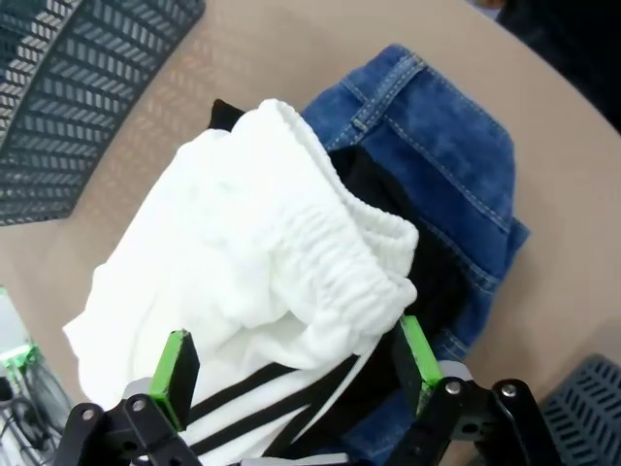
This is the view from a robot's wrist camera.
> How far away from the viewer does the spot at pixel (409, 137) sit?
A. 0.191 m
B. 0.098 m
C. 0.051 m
A. 0.191 m
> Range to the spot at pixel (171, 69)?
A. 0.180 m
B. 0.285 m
B. 0.285 m
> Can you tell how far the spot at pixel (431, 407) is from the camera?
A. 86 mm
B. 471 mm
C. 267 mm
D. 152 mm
A. 86 mm
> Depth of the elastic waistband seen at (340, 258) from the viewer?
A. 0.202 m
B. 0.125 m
B. 0.125 m
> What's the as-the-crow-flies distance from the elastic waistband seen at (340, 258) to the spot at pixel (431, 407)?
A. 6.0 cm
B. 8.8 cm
A. 6.0 cm
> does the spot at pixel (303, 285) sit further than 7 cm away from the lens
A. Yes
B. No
A. Yes
